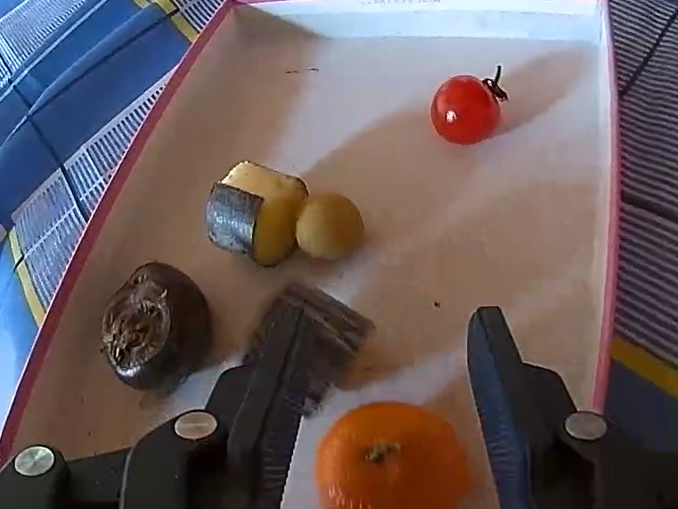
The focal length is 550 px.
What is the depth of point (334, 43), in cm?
26.3
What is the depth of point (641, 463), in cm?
6.3
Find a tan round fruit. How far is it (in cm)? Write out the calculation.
Location: (328, 230)
Opposite edges: (296, 226), (363, 226)
Size in pixels = 363 - 296 = 67 px
Real size ~ 2.3 cm
Depth = focal length * real size / size in pixels = 550 * 2.3 / 67 = 18.9 cm
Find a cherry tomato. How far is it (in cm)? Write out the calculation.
Location: (467, 102)
Opposite edges: (430, 116), (499, 103)
Size in pixels = sqrt((499 - 430)**2 + (116 - 103)**2) = 70 px
Real size ~ 2.6 cm
Depth = focal length * real size / size in pixels = 550 * 2.6 / 70 = 20.4 cm
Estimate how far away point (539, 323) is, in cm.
16.3
